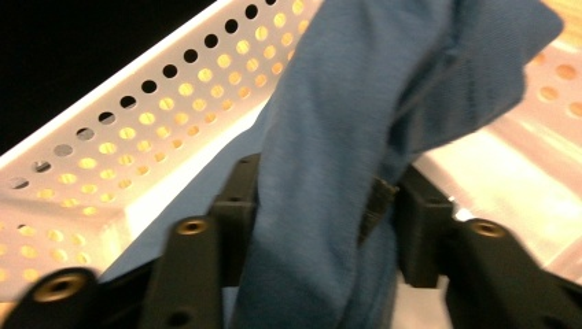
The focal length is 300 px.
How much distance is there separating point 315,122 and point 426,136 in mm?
42

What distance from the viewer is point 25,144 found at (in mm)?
159

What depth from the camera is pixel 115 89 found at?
16.4cm

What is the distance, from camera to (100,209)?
20.9 centimetres

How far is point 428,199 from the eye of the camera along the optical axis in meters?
0.075

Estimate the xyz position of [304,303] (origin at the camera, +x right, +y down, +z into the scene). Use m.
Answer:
(0.003, 0.031, 0.066)

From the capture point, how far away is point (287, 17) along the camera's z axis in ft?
0.642

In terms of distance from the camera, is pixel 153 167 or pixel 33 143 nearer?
pixel 33 143

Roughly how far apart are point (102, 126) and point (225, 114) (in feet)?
0.257

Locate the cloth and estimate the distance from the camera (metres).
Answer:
[357, 82], 0.071 metres

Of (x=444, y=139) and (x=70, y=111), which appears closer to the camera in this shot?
(x=444, y=139)

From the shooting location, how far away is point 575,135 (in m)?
0.157

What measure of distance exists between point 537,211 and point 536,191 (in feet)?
0.039

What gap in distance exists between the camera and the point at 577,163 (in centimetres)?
15.9

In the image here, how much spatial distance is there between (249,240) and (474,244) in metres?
0.051

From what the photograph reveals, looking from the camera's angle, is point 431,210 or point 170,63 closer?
point 431,210

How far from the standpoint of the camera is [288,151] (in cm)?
7.5

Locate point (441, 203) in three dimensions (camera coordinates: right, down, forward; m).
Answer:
(0.037, 0.010, 0.073)
